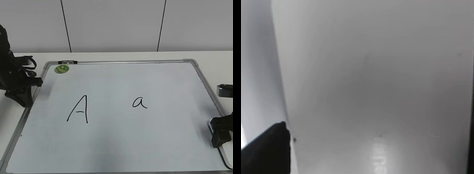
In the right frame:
Is 0.03 m more than the distance from the fingertips to the eraser at (376,66)? (Y/N)

N

